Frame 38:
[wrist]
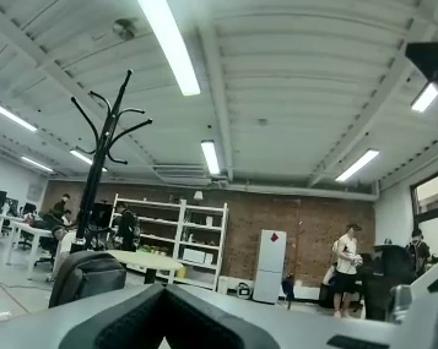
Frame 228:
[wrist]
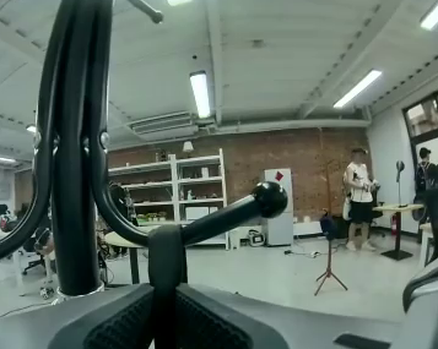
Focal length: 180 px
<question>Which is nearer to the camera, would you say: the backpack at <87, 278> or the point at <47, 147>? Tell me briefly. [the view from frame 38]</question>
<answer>Looks like the backpack at <87, 278>.</answer>
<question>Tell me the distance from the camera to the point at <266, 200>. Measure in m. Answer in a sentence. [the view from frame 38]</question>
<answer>It's about 4.67 m away.</answer>
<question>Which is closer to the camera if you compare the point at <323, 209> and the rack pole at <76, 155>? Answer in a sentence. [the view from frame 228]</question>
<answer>The rack pole at <76, 155> sits closer.</answer>
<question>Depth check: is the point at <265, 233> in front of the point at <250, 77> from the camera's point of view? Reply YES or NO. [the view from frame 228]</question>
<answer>NO</answer>
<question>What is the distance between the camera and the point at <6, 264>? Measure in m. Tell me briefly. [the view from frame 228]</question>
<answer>Roughly 1.61 m.</answer>
